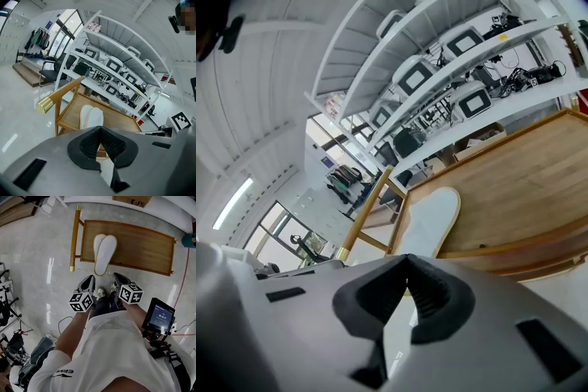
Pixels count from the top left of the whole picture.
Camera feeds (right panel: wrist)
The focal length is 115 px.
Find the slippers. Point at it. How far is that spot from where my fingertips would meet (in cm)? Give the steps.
Where the fingertips would meet: at (400, 254), depth ≈ 10.7 cm
Slippers: at (433, 214), depth ≈ 24.7 cm
Ahead = object depth − fingertip depth = 24.7 − 10.7 = 14.0 cm
Right of the fingertips ≈ 6.3 cm
Down from the fingertips ≈ -2.2 cm
Straight-line distance = √(ahead² + right² + down²) = √(14.0² + 6.3² + (-2.2)²) = 15.5 cm
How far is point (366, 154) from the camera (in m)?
1.089
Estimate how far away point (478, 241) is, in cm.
17.7
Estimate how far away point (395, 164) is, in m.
1.502
